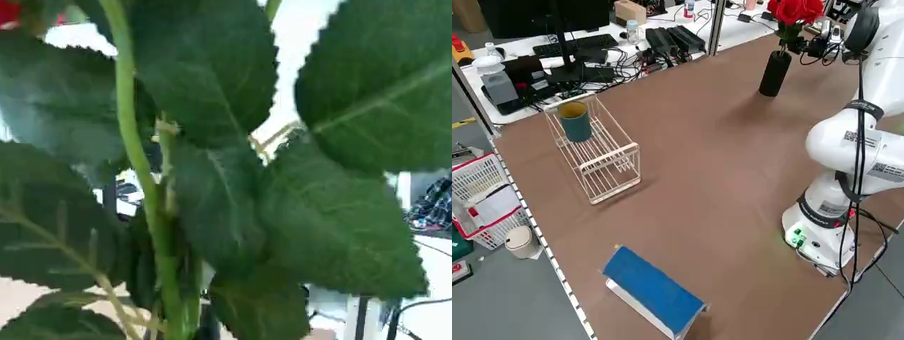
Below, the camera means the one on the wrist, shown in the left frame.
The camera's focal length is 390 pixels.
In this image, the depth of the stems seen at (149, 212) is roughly 10 centimetres.
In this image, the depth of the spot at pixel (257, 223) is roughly 10 centimetres.
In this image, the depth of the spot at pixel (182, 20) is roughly 8 centimetres.
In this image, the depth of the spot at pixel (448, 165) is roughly 8 centimetres.
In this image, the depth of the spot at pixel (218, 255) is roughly 10 centimetres.
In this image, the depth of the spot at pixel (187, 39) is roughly 9 centimetres.
